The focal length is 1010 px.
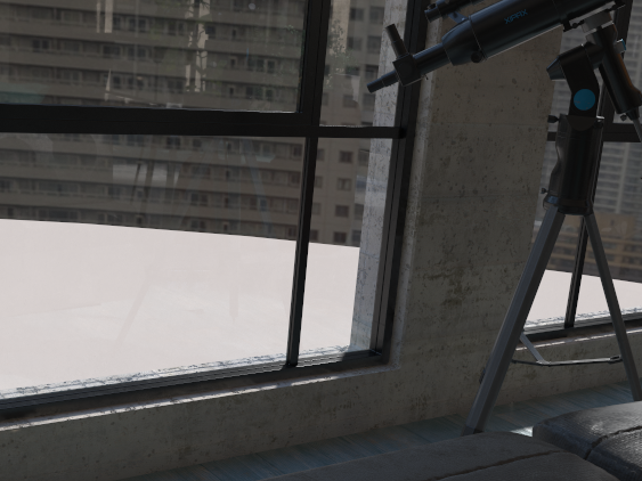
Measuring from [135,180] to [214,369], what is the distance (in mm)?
537

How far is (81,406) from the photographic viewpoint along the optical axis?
7.49ft

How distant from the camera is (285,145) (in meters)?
2.49

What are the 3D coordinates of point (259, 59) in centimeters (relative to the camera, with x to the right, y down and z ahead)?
(-14, -42, 239)

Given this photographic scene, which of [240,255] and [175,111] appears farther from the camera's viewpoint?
[240,255]

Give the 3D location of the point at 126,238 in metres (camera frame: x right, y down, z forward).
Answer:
(-0.44, 0.00, 2.29)

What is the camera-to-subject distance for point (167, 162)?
231cm

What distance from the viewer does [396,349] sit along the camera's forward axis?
110 inches

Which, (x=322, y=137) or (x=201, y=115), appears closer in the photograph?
(x=201, y=115)

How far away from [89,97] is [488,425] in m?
1.47

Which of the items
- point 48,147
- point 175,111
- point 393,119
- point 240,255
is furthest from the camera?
point 393,119

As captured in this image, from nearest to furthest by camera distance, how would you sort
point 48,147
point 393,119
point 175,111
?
point 48,147, point 175,111, point 393,119

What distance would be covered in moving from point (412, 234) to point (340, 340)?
0.34 meters

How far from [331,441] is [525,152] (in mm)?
980

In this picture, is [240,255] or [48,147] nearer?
[48,147]

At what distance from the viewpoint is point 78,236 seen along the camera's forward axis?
7.28ft

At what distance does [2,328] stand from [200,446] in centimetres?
57

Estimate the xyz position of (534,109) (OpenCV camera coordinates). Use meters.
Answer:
(0.60, -0.36, 2.87)

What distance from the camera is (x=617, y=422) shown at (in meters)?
1.06

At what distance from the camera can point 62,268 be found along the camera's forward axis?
7.25 ft

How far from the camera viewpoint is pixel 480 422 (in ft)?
6.67

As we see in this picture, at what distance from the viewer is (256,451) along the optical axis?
2549mm

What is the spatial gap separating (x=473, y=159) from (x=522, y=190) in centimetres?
23
